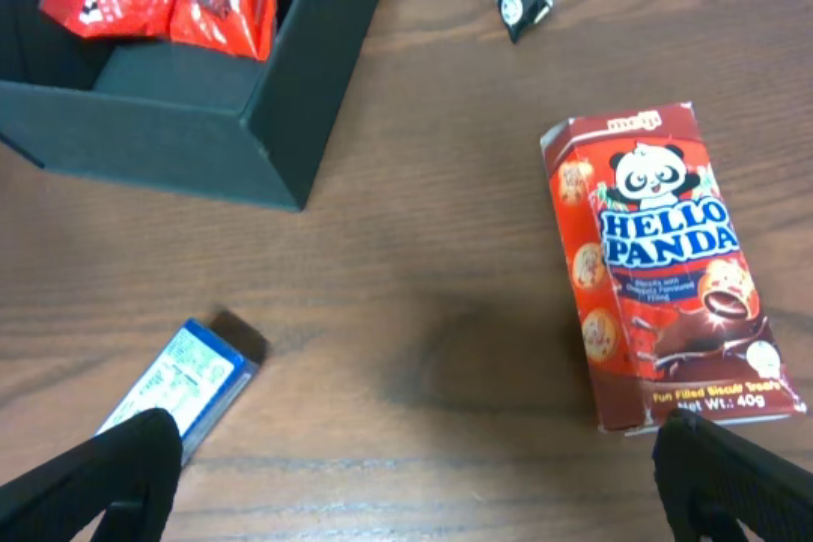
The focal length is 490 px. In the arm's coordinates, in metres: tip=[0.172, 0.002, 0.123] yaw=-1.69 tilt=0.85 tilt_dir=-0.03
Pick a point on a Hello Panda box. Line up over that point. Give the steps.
Hello Panda box: at (682, 351)
Where the gripper would land: (447, 468)
Gap right in the image ≈ 0.093 m
Gap up in the image ≈ 0.040 m
Image right, in the arm's axes = (cos(yaw), sin(yaw)) = (cos(-1.69), sin(-1.69)) = (-0.119, -0.993)
Image up, in the arm's axes = (-sin(yaw), cos(yaw)) = (0.993, -0.119)
Move = gap right * image right + gap up * image up = 0.093 * (-0.119, -0.993) + 0.040 * (0.993, -0.119) = (0.029, -0.097) m
Target = tip + move = (0.172, 0.002) + (0.029, -0.097) = (0.201, -0.095) m
Distance to move = sqrt(0.029^2 + (-0.097)^2) = 0.101 m
Lined up to begin with (within 0.02 m)? 0.101 >= 0.02, so no
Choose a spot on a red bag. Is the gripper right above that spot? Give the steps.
Red bag: at (225, 24)
Where the gripper would land: (447, 468)
Gap right in the image ≈ -0.130 m
Gap up in the image ≈ 0.252 m
Image right, in the arm's axes = (cos(yaw), sin(yaw)) = (cos(-1.69), sin(-1.69)) = (-0.119, -0.993)
Image up, in the arm's axes = (-sin(yaw), cos(yaw)) = (0.993, -0.119)
Move = gap right * image right + gap up * image up = -0.130 * (-0.119, -0.993) + 0.252 * (0.993, -0.119) = (0.266, 0.099) m
Target = tip + move = (0.172, 0.002) + (0.266, 0.099) = (0.438, 0.101) m
Distance to move = sqrt(0.266^2 + 0.099^2) = 0.284 m
Lined up (within 0.02 m)? 0.284 >= 0.02, so no
